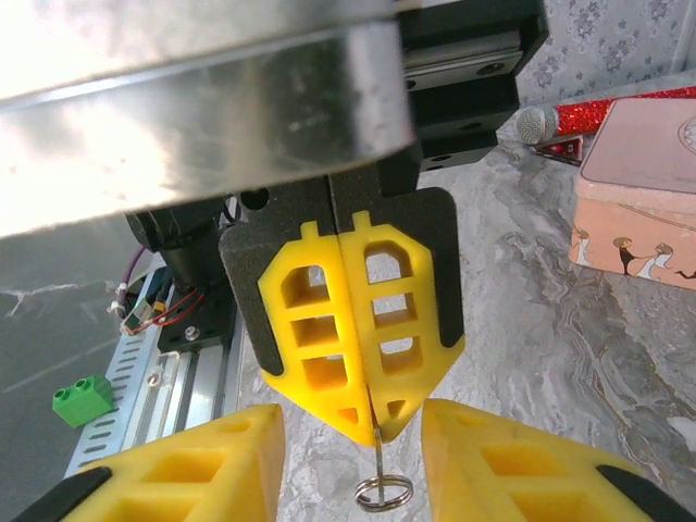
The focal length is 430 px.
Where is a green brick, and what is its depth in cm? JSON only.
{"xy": [85, 401], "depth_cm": 33.8}
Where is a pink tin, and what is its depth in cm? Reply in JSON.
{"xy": [634, 228], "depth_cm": 32.9}
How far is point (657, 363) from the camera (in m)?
0.29
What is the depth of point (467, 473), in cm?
6.2
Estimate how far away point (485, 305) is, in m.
0.36
